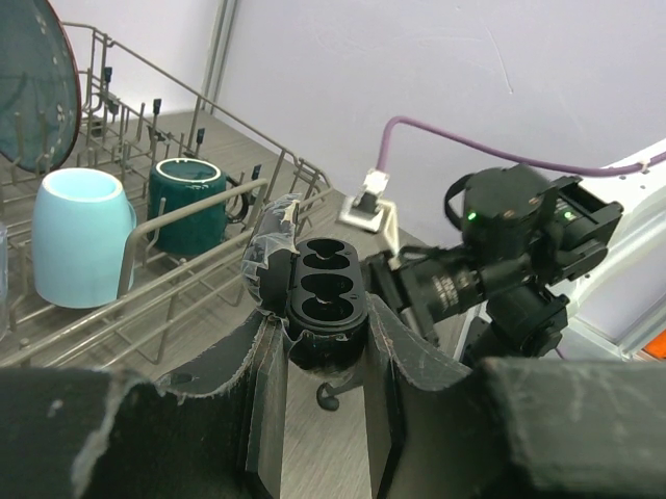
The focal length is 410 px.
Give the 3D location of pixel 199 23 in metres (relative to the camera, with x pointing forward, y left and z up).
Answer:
(0.819, 0.273, 0.463)

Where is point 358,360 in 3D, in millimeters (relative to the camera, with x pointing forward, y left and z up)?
(119, -7, -32)

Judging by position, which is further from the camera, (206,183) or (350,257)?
(206,183)

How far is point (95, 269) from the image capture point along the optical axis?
34.0 centimetres

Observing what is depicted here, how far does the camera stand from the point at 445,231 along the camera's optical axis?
2.680ft

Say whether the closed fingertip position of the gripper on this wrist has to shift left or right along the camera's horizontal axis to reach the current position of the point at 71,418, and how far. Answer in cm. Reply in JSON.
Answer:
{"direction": "left", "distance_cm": 1.7}

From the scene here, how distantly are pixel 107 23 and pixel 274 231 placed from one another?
750 millimetres

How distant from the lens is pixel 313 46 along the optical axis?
804 mm

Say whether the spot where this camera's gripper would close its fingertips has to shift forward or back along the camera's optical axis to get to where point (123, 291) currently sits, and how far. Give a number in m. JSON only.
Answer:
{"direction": "forward", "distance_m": 0.098}

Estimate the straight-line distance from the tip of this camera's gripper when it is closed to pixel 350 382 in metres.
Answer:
0.225

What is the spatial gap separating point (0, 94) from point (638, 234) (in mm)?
731

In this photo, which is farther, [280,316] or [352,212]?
[352,212]

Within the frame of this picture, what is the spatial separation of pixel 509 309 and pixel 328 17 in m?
0.631

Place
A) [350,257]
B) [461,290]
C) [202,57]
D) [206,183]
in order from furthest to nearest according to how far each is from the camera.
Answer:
[202,57] → [206,183] → [461,290] → [350,257]

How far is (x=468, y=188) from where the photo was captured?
310 millimetres

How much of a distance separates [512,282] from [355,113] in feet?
1.844

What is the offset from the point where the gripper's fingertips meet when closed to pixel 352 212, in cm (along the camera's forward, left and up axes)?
(20.1, -1.9, 5.2)

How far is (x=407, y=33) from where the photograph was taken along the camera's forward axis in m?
0.721

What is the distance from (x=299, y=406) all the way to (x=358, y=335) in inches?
13.03

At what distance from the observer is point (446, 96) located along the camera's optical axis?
2.388ft

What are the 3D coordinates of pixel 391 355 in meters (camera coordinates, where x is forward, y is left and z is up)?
(0.087, -0.012, -0.022)

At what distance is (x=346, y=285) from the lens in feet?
0.425

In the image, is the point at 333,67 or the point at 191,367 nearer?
the point at 191,367

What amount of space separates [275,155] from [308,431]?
621 mm

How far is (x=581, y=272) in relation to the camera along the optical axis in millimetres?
361

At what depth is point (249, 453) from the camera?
74 millimetres

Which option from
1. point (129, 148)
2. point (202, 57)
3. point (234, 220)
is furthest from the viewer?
point (202, 57)
